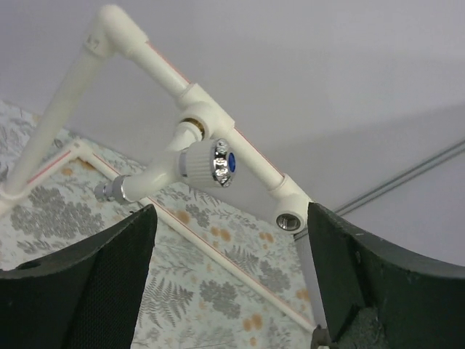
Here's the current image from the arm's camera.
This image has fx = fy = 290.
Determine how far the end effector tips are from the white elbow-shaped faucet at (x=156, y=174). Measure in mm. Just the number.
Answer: 96
